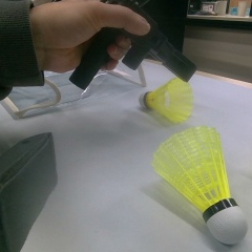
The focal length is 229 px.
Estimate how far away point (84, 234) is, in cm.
16.7
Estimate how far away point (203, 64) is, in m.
1.653
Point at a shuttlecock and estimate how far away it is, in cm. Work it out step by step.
Pixel: (169, 100)
Opposite edges: (156, 88), (192, 110)
Size in the image = sqrt((192 - 156)**2 + (110 - 88)**2) = 42 px
Actual size ~ 6.3 cm
Distance = focal length * actual size / size in the image = 229 * 6.3 / 42 = 34.4 cm
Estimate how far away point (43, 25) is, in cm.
21.2
